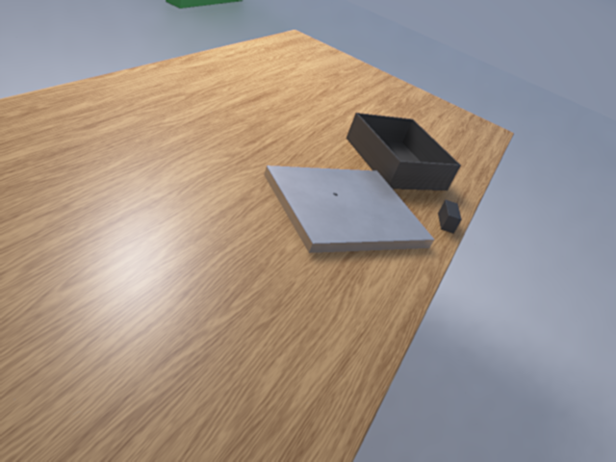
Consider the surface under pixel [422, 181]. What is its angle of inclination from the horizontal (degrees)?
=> roughly 90 deg
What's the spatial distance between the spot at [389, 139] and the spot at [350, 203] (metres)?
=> roughly 0.27 metres
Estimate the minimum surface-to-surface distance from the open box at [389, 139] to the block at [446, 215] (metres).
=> roughly 0.06 metres
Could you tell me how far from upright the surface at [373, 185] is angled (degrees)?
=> roughly 90 deg
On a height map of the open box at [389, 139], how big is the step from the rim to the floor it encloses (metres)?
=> roughly 0.05 metres
